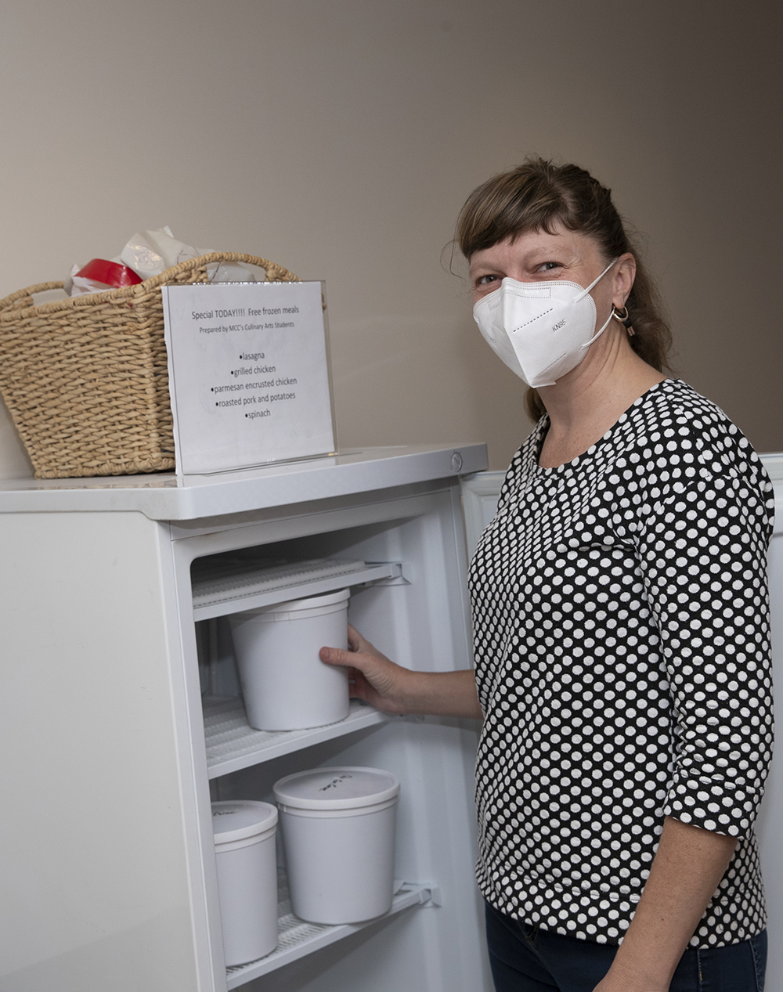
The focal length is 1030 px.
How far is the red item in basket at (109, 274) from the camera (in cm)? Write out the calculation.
Opposite edges: (84, 265), (140, 282)
True span ≈ 8.1 cm
Span in the image = √((140 − 84)² + (282 − 265)²) = 59 px
Distance = focal length × true span ÷ span in the image = 1030 × 8.1 ÷ 59 = 141.4 cm
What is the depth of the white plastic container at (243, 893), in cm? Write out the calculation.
Opposite edges: (243, 800), (257, 959)
True span ≈ 20.5 cm
Span in the image = √((257 − 243)² + (959 − 800)²) = 160 px
Distance = focal length × true span ÷ span in the image = 1030 × 20.5 ÷ 160 = 132.0 cm
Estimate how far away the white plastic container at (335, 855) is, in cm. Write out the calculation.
Opposite edges: (335, 766), (335, 924)
True span ≈ 22.3 cm
Span in the image = 924 − 766 = 158 px
Distance = focal length × true span ÷ span in the image = 1030 × 22.3 ÷ 158 = 145.4 cm
